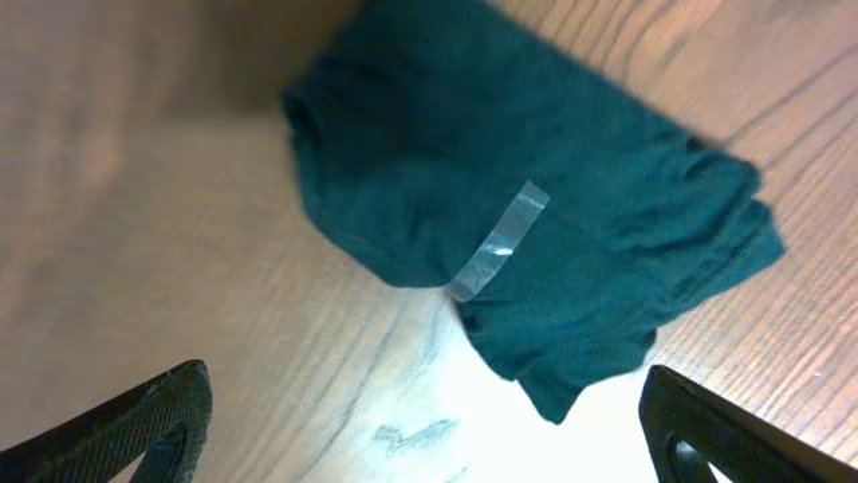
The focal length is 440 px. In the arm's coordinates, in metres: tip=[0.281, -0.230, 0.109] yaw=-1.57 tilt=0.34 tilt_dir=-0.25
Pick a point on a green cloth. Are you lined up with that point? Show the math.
Green cloth: at (445, 112)
Where the gripper would land: (406, 294)
Offset right in the image ≈ 0.017 m
Offset up in the image ≈ 0.080 m
Image right, in the arm's axes = (cos(yaw), sin(yaw)) = (cos(-1.57), sin(-1.57)) = (0.001, -1.000)
Image up, in the arm's axes = (-sin(yaw), cos(yaw)) = (1.000, 0.001)
Move = offset right × image right + offset up × image up = 0.017 × (0.001, -1.000) + 0.080 × (1.000, 0.001) = (0.080, -0.017) m
Target = tip + move = (0.281, -0.230) + (0.080, -0.017) = (0.361, -0.247) m
Length of the move = √(0.080² + (-0.017)²) = 0.082 m
Lined up (within 0.02 m)? 0.082 ≥ 0.02, so no
